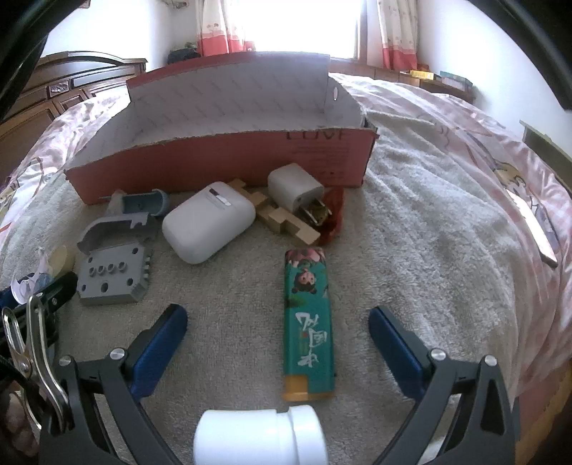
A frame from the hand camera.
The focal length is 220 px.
Calculate the distance from the spot at <228, 160> to the white case @ <207, 225>. In cm, please.
Answer: roughly 5 cm
In terms of distance from the camera, does the white case @ <207, 225> exceed the green printed lighter @ <309, 322>?
Answer: yes
the camera and the blue tube @ <143, 204> more than 30 cm apart?
Answer: no
Range to the red wrapper @ <335, 210>? In cm, please.
Answer: roughly 13 cm
I'd like to know the distance between the white plug @ <295, 186> and the blue tube @ <143, 204>. In cm, please.
Answer: roughly 11 cm
